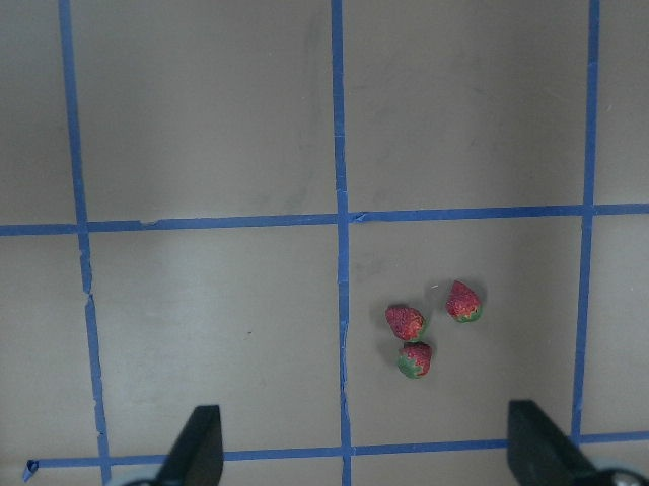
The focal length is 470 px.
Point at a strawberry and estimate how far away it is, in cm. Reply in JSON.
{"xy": [462, 304], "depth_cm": 43.4}
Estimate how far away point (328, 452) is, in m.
0.481
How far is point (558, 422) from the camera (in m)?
0.485
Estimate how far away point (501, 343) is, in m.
0.471
